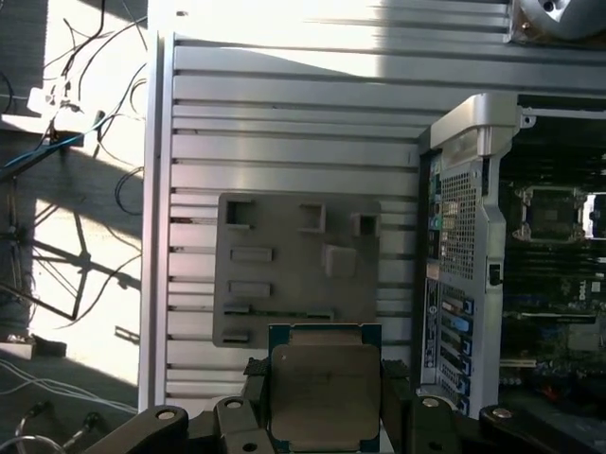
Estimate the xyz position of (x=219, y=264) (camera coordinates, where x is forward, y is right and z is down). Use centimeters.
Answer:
(49.8, -11.1, 4.3)

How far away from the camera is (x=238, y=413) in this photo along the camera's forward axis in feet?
0.335

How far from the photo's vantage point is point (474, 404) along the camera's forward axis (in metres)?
0.357

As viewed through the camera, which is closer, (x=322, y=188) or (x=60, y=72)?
(x=322, y=188)

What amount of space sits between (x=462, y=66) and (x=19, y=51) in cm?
151.6

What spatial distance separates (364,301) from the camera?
0.506 m

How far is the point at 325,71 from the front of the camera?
506 millimetres

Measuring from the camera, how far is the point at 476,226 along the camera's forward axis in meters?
0.366

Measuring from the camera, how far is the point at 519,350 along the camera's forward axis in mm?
495

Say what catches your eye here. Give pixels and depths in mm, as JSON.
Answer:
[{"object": "socket", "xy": [549, 213], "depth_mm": 495}, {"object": "grey fixture plate", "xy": [294, 270], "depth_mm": 502}, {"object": "cpu", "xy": [324, 383], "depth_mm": 139}]

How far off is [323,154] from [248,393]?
1.383ft

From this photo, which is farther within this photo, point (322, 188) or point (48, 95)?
point (48, 95)

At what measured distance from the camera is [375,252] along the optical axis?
1.661ft

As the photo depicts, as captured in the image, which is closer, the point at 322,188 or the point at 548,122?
the point at 548,122

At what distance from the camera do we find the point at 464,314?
0.384 meters

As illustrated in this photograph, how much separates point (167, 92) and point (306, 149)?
0.662 feet

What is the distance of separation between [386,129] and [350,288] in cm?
22.3

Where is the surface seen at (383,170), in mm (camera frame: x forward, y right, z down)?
(510, 109, -83)
